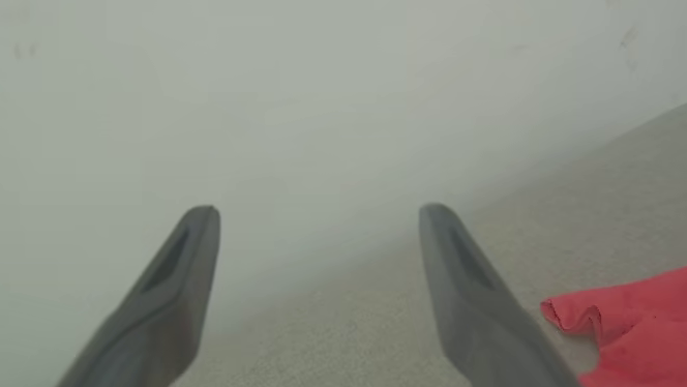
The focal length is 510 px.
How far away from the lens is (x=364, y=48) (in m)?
0.589

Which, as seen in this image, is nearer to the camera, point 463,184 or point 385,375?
point 385,375

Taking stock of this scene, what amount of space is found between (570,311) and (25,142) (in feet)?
1.601

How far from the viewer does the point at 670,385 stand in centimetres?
26.5

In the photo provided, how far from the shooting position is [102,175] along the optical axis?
0.512 meters

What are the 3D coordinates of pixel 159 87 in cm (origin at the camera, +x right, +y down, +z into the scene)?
(-18.6, -10.8, 50.8)

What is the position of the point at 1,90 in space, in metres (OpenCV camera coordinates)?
(-0.313, -0.095, 0.452)

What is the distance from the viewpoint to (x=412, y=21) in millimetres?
603

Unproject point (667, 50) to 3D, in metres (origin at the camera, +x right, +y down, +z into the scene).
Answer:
(0.524, -0.233, 0.808)

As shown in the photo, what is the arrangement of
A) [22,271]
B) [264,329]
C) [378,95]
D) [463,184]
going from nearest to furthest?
[264,329] → [22,271] → [378,95] → [463,184]

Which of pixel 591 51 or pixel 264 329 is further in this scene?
pixel 591 51

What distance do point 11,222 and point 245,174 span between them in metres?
0.237

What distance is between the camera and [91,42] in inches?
18.52

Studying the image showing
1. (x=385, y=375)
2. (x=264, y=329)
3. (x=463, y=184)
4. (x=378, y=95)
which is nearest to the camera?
(x=385, y=375)

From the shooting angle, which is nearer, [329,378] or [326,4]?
[329,378]

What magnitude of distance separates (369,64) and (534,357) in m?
0.558

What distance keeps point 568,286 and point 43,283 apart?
1.641 ft

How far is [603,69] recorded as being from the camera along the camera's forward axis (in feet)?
2.499

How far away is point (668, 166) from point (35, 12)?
2.010 feet

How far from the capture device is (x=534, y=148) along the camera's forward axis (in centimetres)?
75.4

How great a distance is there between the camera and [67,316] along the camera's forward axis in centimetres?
54.4

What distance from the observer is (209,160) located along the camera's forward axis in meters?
0.554

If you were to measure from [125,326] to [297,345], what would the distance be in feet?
1.111
